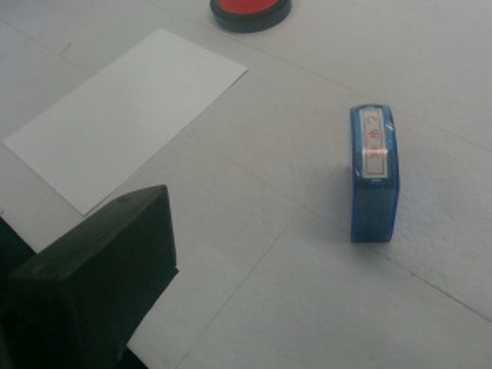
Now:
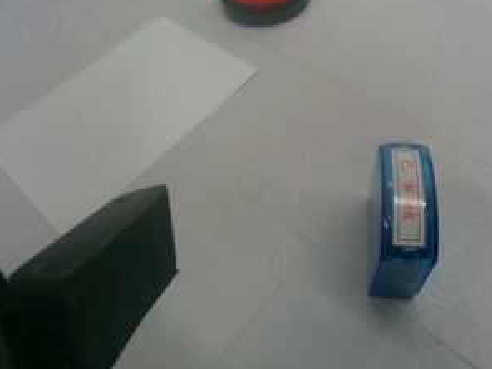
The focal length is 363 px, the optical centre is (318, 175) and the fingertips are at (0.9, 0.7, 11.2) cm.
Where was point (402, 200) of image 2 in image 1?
[368, 144]
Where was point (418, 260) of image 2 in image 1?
[384, 189]
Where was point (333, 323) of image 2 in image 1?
[322, 266]
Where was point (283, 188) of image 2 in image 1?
[274, 162]
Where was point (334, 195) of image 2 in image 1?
[319, 164]
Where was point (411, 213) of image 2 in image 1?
[376, 153]
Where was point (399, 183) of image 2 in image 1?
[366, 132]
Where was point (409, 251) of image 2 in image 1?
[376, 182]
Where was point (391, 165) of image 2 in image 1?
[359, 121]
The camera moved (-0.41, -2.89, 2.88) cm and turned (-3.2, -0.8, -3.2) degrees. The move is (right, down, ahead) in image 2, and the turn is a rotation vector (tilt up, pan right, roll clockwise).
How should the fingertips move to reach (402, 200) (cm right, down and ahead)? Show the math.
Match in image 1: (368, 144)
Lens distortion: small
Corrected for the turn = (368, 144) rotated by (3.2, 0.8, 3.2) degrees = (376, 126)
Parallax in y = 126 - 200 = -74 px
Pixels from centre = 126 - 175 = -49 px
Depth = (focal length * move down - pixels from centre * move ahead) / parallax = (363 * (-2.89) - (-49) * 2.88) / (-74) = (-1049.07 - (-141.12)) / (-74) = -907.95 / (-74) = 12.3 cm
Right of the camera = (x - centre x) * depth / focal length = (402 - 318) * 12.3 / 363 = 2.8 cm
Down from the camera = (y - centre y) * depth / focal length = (200 - 175) * 12.3 / 363 = 0.8 cm
From the fingertips = (right, down, depth) - fingertips = (2.8, 0.8, 12.3) - (0.9, 0.7, 11.2) = (1.9, 0.1, 1.1) cm
Between the fingers? maybe
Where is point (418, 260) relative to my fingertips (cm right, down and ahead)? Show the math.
Match in image 1: (384, 189)
Lens distortion: small
Corrected for the turn = (384, 189) rotated by (3.2, 0.8, 3.2) degrees = (389, 173)
Parallax in y = 173 - 260 = -87 px
Pixels from centre = 173 - 175 = -2 px
Depth = (focal length * move down - pixels from centre * move ahead) / parallax = (363 * (-2.89) - (-2) * 2.88) / (-87) = (-1049.07 - (-5.76)) / (-87) = -1043.31 / (-87) = 12.0 cm
Right of the camera = (x - centre x) * depth / focal length = (418 - 318) * 12.0 / 363 = 3.3 cm
Down from the camera = (y - centre y) * depth / focal length = (260 - 175) * 12.0 / 363 = 2.8 cm
From the fingertips = (right, down, depth) - fingertips = (3.3, 2.8, 12.0) - (0.9, 0.7, 11.2) = (2.4, 2.1, 0.8) cm
Between the fingers? no
